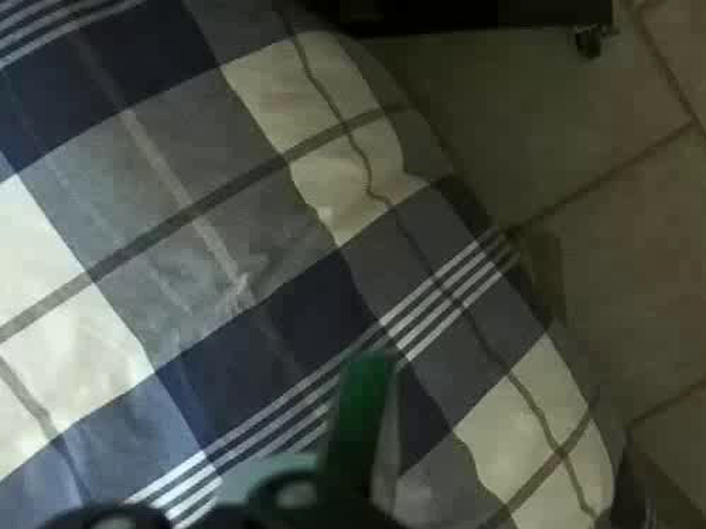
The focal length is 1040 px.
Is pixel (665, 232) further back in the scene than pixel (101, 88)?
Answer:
Yes.
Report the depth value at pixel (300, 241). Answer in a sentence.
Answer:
It's 73.2 cm away.
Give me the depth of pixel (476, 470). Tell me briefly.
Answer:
Roughly 74.7 cm.
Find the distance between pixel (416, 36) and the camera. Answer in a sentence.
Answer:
Pixel (416, 36) sits about 130.4 cm away.
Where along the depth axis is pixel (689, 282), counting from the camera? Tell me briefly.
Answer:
Approximately 133.4 cm.
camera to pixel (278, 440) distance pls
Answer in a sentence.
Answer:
It's about 70.3 cm away.
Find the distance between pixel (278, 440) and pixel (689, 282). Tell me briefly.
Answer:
Estimated: 80.7 cm.
